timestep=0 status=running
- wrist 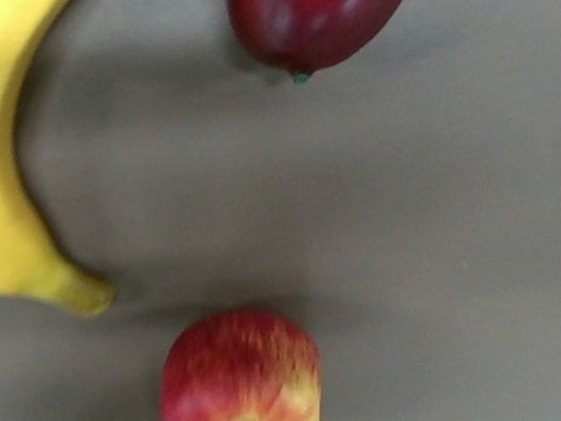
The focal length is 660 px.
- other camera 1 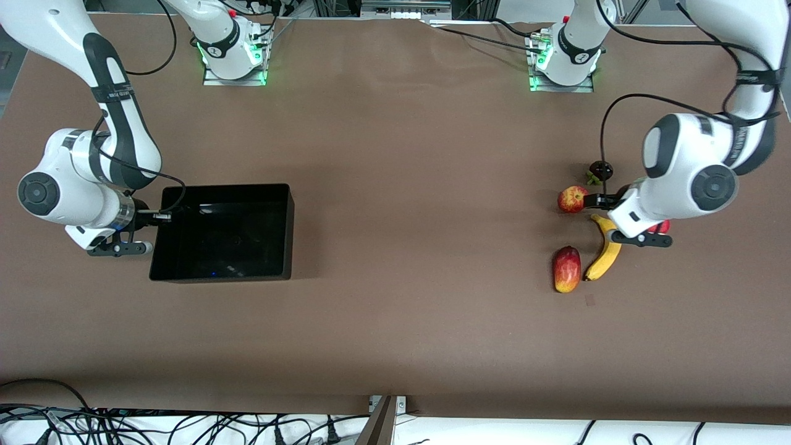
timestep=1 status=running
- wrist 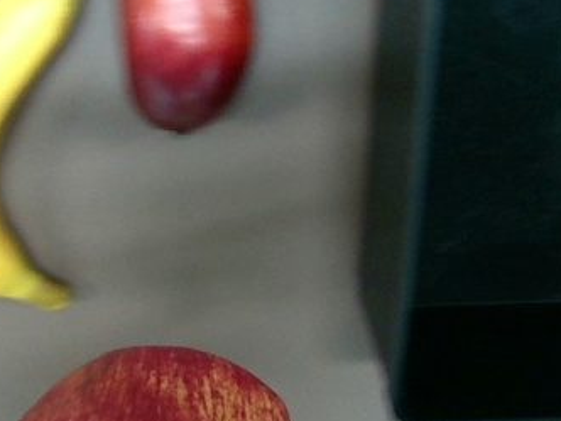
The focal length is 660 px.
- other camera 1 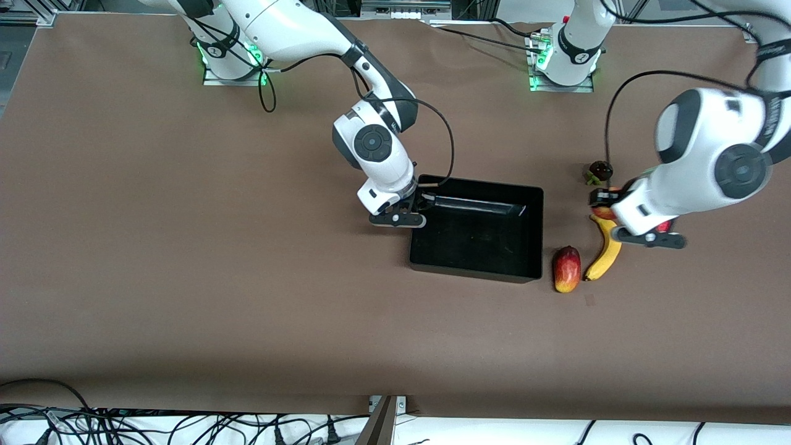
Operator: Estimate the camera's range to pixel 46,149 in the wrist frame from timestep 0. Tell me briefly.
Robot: 25.4 cm or so.
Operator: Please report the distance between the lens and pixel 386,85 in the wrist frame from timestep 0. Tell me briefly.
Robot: About 26.0 cm from the camera.
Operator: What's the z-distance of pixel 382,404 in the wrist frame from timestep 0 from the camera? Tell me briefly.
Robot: Somewhere near 31.7 cm.
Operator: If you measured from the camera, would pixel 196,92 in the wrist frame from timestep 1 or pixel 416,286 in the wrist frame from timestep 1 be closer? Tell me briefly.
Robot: Should be pixel 196,92 in the wrist frame from timestep 1.
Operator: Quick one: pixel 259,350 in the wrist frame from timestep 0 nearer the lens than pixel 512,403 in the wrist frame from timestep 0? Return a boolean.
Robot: True
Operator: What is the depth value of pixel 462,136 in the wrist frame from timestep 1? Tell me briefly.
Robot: 37.4 cm.
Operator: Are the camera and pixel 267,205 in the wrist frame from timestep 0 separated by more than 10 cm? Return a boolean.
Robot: True
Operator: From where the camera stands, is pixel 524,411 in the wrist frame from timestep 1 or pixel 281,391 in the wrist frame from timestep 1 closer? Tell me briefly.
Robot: It's pixel 524,411 in the wrist frame from timestep 1.
